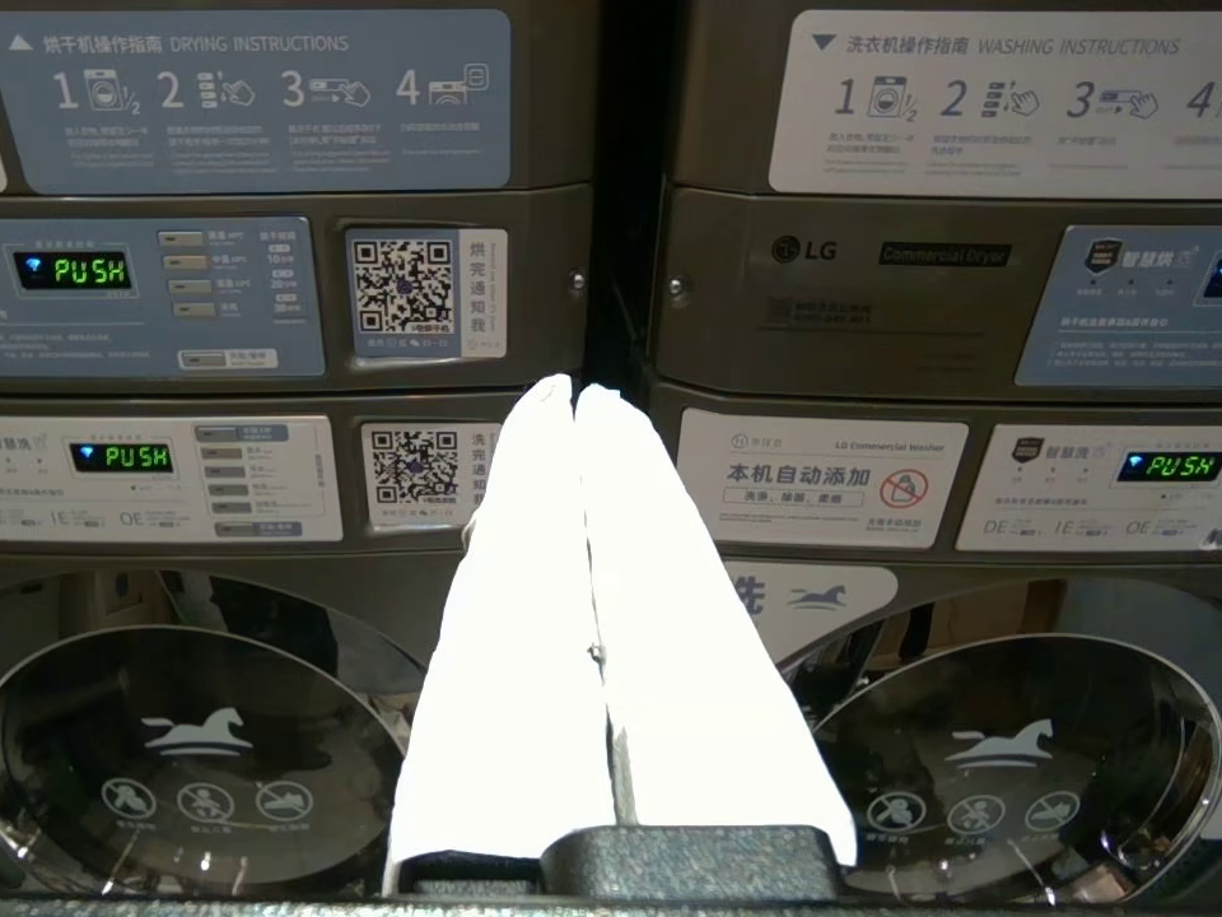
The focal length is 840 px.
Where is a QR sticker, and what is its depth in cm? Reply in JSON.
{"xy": [402, 269], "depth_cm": 52.8}
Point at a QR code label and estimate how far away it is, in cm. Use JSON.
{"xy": [425, 456], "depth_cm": 60.1}
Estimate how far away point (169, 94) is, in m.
0.468
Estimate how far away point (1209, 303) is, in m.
0.508
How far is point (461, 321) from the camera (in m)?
0.548
